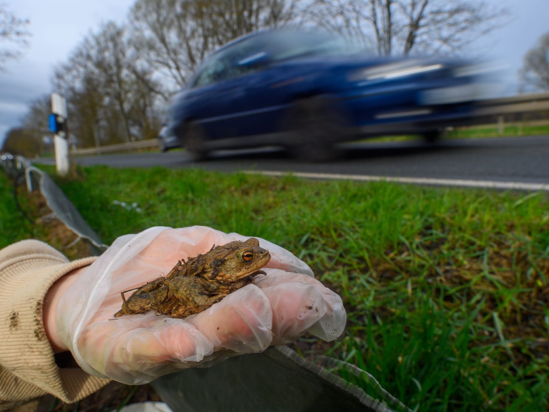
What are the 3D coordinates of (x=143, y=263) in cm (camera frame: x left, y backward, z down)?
(48, -129, 21)

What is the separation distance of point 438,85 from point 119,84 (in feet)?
92.9

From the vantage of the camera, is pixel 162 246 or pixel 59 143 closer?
pixel 162 246

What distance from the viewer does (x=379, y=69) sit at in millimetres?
4551

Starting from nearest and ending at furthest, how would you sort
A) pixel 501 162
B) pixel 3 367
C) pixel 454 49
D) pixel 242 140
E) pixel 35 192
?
pixel 3 367, pixel 501 162, pixel 35 192, pixel 242 140, pixel 454 49

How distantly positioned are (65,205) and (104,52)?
30137 mm

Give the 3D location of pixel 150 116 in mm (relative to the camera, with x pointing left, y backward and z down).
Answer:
(9116, -25942, -6543)

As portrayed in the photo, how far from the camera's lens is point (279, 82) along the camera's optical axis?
512 centimetres

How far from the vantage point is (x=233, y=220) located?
2363 mm

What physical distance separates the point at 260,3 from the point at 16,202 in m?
19.4

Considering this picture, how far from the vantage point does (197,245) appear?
1.28 metres

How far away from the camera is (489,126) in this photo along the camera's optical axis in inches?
582

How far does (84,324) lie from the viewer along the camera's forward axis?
3.27ft

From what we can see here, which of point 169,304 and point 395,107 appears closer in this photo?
point 169,304

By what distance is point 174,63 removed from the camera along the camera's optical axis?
23.3 meters

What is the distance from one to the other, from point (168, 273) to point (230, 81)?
17.3ft

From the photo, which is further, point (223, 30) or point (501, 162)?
point (223, 30)

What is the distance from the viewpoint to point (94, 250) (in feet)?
6.95

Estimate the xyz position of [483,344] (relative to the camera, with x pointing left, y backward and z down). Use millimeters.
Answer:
(-991, -1709, 660)

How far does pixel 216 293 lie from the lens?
1068 mm

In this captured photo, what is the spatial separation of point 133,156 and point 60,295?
1374cm

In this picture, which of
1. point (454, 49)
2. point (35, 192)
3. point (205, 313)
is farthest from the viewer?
point (454, 49)

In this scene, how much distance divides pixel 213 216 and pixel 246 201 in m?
0.37
